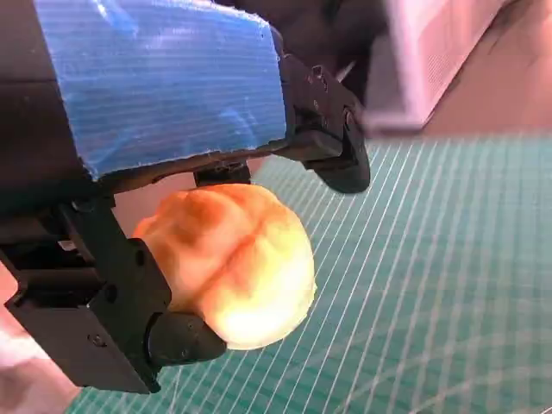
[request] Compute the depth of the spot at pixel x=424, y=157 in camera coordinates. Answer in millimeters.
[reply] 290 millimeters
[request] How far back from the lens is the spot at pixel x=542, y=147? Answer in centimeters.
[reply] 25 centimeters
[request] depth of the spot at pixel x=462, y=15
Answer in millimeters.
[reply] 1465 millimeters
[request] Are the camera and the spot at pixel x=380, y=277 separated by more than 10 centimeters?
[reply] yes
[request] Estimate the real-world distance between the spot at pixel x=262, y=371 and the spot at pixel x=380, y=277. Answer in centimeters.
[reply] 9 centimeters
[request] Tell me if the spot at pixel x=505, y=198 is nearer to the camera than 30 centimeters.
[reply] yes
